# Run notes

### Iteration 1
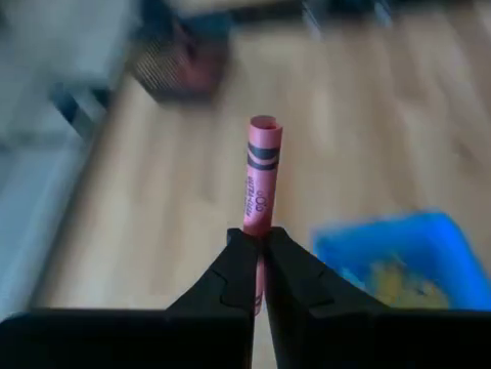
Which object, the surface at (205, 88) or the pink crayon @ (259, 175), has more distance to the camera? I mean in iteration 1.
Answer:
surface at (205, 88)
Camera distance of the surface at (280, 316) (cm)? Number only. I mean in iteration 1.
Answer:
7.7

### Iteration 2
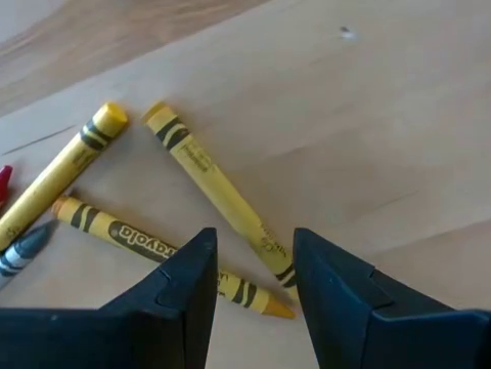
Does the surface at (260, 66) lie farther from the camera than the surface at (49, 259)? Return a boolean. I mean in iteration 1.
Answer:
True
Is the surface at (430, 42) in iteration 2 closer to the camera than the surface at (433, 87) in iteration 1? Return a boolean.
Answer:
True
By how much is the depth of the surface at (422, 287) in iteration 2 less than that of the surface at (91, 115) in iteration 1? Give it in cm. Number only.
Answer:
37.7
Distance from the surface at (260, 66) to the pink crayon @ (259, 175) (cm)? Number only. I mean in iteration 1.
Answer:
45.7
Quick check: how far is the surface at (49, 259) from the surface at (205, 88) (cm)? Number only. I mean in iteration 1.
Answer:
29.8
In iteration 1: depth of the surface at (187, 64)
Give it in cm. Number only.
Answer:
52.0
